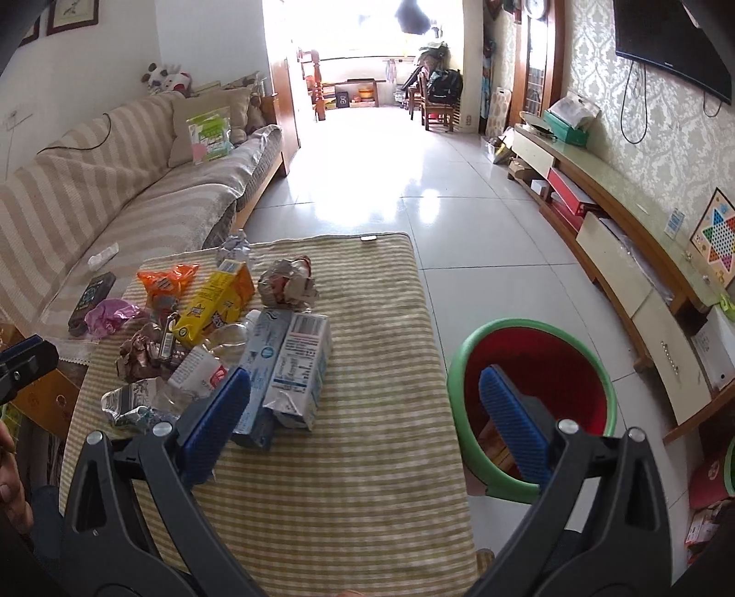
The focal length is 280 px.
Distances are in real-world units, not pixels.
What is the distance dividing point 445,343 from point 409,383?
23.19 inches

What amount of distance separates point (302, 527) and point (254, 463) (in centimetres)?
7.9

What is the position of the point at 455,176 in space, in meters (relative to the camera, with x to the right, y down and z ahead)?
(0.587, -0.733, 1.699)

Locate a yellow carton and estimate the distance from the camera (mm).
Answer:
(212,306), 298 mm

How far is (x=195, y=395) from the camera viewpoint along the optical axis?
0.224 meters

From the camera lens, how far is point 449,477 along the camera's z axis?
0.207 m

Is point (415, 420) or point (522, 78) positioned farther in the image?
point (522, 78)

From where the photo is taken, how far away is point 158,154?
105.8 cm

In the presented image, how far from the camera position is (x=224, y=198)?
86.5 centimetres

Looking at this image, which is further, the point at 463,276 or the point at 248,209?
the point at 248,209

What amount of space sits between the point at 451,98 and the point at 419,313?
287.0cm

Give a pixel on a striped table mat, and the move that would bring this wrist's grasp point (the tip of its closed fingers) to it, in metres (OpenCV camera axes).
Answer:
[368,459], offset (0.001, 0.123, 0.099)

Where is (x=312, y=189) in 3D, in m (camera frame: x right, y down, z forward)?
(-0.320, -0.590, 1.612)

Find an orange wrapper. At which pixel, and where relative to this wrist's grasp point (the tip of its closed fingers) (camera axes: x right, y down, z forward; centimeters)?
(168, 280), offset (-28.5, -4.7, 20.6)

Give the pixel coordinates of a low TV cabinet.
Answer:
[620,239]

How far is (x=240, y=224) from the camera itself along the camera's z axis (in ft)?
3.561

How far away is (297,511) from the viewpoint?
0.190 meters

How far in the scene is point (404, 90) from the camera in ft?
9.669

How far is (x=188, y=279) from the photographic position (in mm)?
404

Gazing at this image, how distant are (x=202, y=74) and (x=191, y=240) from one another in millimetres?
1589

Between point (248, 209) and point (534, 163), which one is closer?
point (248, 209)
